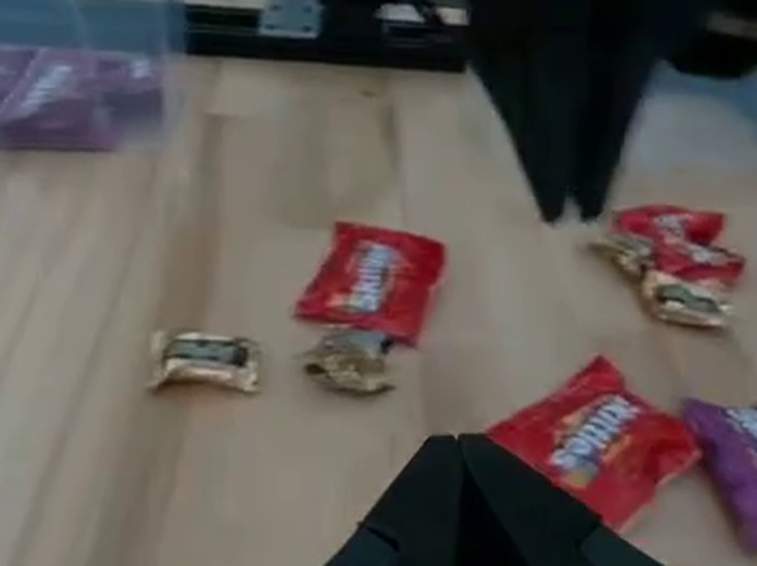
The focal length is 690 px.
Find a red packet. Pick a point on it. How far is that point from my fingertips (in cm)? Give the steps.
Where the fingertips would meet: at (449, 468), depth: about 11.0 cm
Red packet: at (368, 291), depth: about 37.5 cm
Ahead = object depth - fingertip depth = 37.5 - 11.0 = 26.5 cm
Right of the fingertips: about -1.9 cm
Down from the fingertips: about -4.9 cm
Straight-line distance = sqrt(ahead^2 + right^2 + down^2) = sqrt(26.5^2 + (-1.9)^2 + (-4.9)^2) = 27.0 cm
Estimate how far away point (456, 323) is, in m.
0.378
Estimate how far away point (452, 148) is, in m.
0.530
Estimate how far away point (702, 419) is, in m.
0.329
